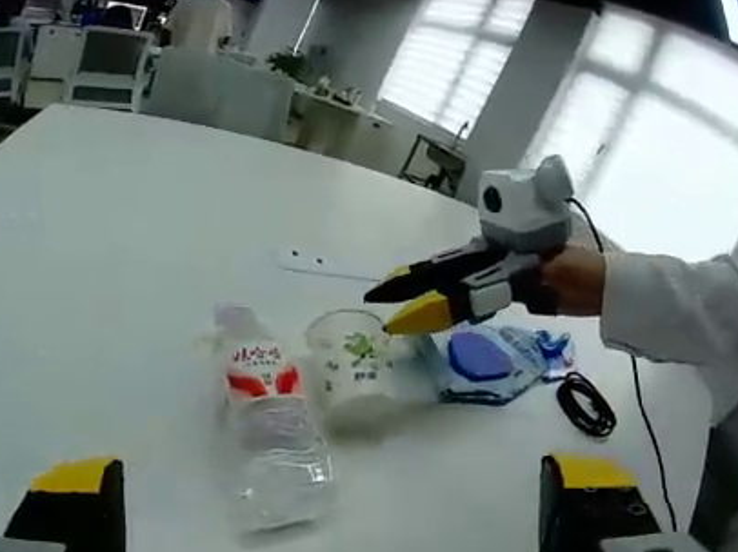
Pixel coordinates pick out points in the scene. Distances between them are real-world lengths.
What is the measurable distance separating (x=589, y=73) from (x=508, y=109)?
0.834 m

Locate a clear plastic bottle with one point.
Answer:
[269,427]

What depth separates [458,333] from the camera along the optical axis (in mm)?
482

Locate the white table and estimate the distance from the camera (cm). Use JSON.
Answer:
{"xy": [13, 282], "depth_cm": 22.5}

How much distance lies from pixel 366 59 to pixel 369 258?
5.165 metres

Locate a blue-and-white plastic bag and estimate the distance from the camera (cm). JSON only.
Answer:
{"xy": [486, 356], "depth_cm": 45.8}

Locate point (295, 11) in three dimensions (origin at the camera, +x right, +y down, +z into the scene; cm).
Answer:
(-100.3, -404.1, 474.5)

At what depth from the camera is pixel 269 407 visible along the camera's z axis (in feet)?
0.680

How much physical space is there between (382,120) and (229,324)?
11.414ft

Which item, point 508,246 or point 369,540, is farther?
point 508,246

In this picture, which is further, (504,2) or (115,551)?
(504,2)

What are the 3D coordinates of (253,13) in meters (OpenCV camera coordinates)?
(-1.649, -4.079, 4.695)

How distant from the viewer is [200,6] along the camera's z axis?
1.874 meters

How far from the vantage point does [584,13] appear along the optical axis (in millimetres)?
2245

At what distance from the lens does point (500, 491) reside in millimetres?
294

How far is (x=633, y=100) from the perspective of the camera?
2.040 m

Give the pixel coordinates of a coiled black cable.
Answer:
[580,405]

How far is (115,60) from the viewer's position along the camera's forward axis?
1.556 m

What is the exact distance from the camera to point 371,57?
15.334 ft

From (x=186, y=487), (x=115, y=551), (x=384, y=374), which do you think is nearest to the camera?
(x=115, y=551)

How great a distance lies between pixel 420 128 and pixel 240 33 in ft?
11.337

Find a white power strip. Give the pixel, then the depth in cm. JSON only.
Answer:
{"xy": [322, 264], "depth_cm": 49.9}

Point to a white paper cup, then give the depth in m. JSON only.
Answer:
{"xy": [355, 369], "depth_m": 0.272}
